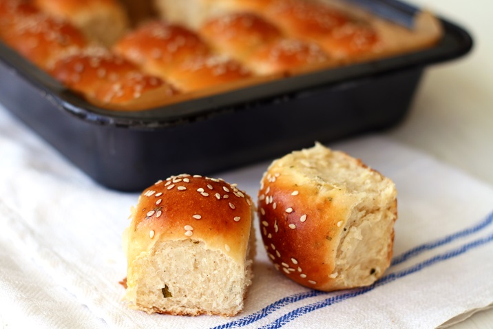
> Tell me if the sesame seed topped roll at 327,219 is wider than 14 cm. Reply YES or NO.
NO
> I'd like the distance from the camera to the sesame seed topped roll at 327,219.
The camera is 383 mm from the sesame seed topped roll at 327,219.
